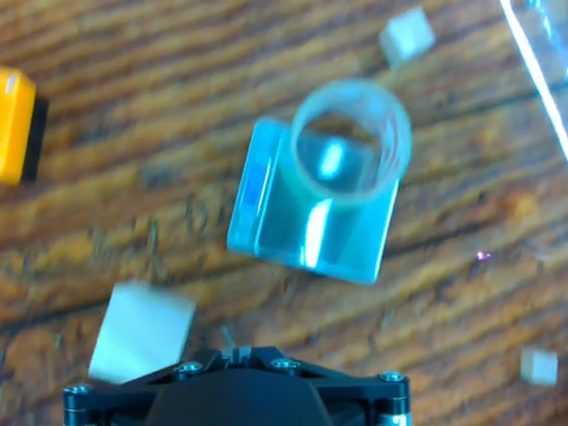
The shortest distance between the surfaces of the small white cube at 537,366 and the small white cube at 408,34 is 25.5 cm.
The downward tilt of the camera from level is 84 deg.
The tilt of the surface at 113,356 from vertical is 80 deg.
